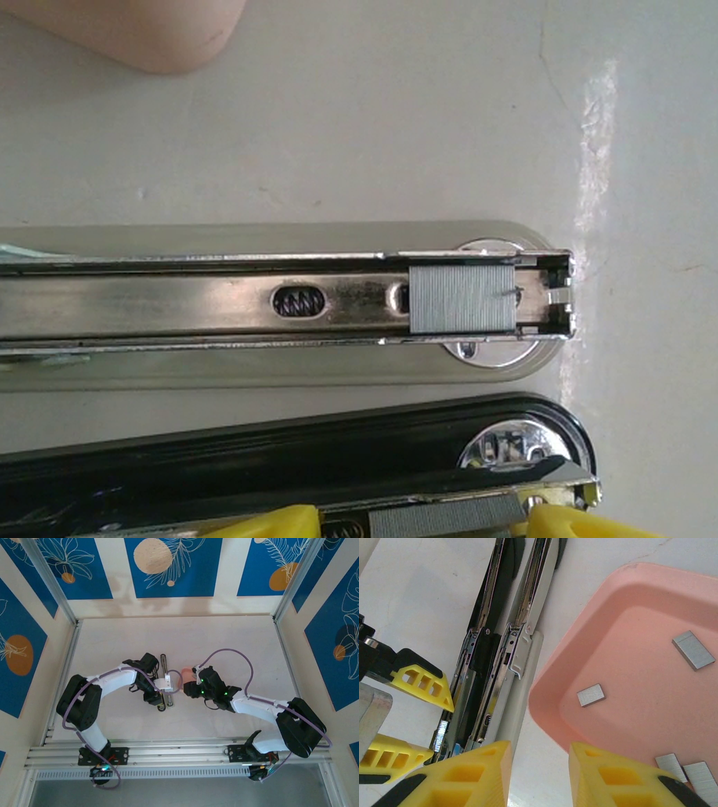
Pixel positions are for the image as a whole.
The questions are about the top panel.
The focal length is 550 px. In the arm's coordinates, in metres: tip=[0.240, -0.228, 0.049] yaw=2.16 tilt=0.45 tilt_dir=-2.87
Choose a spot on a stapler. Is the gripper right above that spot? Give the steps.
Stapler: pixel (249, 294)
Spot straight below the gripper: (424, 532)
Error right in the image ≈ -0.029 m
Error up in the image ≈ 0.042 m
Image right, in the arm's axes = (cos(yaw), sin(yaw)) = (cos(2.16), sin(2.16)) = (-0.556, 0.831)
Image up, in the arm's axes = (-sin(yaw), cos(yaw)) = (-0.831, -0.556)
Move = error right * image right + error up * image up = -0.029 * (-0.556, 0.831) + 0.042 * (-0.831, -0.556) = (-0.019, -0.047) m
New position = tip + move = (0.240, -0.228) + (-0.019, -0.047) = (0.221, -0.275) m
Length of the move = sqrt((-0.019)^2 + (-0.047)^2) = 0.051 m
Lined up (within 0.02 m)? 0.051 >= 0.02, so no
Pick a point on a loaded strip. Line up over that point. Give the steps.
Loaded strip: pixel (465, 294)
Spot straight below the gripper: (424, 532)
Error right in the image ≈ 0.008 m
Error up in the image ≈ 0.041 m
Image right, in the arm's axes = (cos(yaw), sin(yaw)) = (cos(2.16), sin(2.16)) = (-0.556, 0.831)
Image up, in the arm's axes = (-sin(yaw), cos(yaw)) = (-0.831, -0.556)
Move = error right * image right + error up * image up = 0.008 * (-0.556, 0.831) + 0.041 * (-0.831, -0.556) = (-0.039, -0.016) m
New position = tip + move = (0.240, -0.228) + (-0.039, -0.016) = (0.201, -0.244) m
Length of the move = sqrt((-0.039)^2 + (-0.016)^2) = 0.042 m
Lined up to begin with (within 0.02 m)? 0.042 >= 0.02, so no
